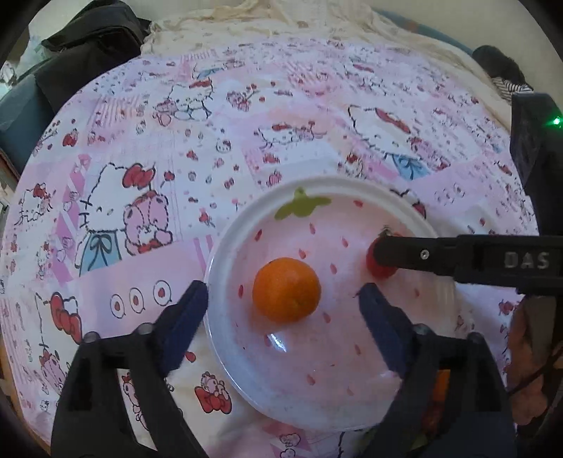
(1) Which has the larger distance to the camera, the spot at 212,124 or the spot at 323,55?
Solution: The spot at 323,55
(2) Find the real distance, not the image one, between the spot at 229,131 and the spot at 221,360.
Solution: Approximately 22.5 cm
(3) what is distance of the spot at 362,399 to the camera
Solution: Approximately 10.8 cm
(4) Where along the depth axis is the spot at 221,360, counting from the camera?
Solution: Approximately 10.7 cm
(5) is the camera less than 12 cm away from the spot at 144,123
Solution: No
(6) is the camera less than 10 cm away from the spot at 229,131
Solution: No
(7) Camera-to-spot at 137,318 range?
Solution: Approximately 12.1 cm
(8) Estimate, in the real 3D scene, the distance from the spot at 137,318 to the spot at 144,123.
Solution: Approximately 24.2 cm
